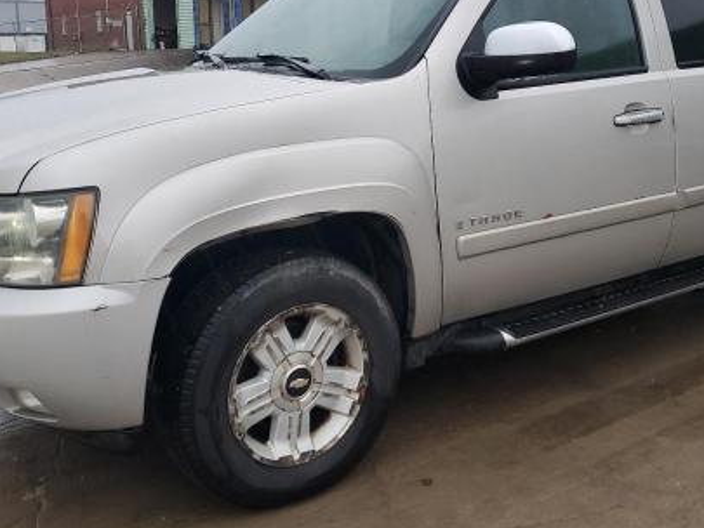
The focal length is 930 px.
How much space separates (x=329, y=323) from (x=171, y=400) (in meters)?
0.54

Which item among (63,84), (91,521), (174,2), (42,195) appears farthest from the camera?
(174,2)

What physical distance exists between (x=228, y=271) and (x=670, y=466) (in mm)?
1674

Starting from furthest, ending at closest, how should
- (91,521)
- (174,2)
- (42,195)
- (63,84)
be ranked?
(174,2), (63,84), (91,521), (42,195)

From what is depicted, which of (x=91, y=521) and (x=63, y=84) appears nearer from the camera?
(x=91, y=521)

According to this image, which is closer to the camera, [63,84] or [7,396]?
[7,396]

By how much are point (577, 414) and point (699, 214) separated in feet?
3.39

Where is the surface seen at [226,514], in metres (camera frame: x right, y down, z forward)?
(-0.40, 0.80, 3.02)

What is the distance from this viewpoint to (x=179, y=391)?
2.74 meters

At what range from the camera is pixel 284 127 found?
283 cm

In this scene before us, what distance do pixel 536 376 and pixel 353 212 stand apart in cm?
154

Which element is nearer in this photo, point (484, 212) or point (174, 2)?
point (484, 212)

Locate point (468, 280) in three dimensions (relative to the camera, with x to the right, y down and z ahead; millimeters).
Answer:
(409, 57, 3245)

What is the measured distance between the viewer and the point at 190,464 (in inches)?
111

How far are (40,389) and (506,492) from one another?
1.51m

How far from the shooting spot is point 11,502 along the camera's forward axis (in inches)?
125

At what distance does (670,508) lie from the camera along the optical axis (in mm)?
2955

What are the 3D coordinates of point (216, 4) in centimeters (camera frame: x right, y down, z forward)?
(-539, -1034, 3655)

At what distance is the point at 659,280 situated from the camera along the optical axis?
405 centimetres

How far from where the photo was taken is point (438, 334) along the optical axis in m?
3.35

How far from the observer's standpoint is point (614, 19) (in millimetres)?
3669

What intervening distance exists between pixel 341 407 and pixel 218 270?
63 centimetres

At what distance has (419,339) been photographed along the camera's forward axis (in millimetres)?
3303
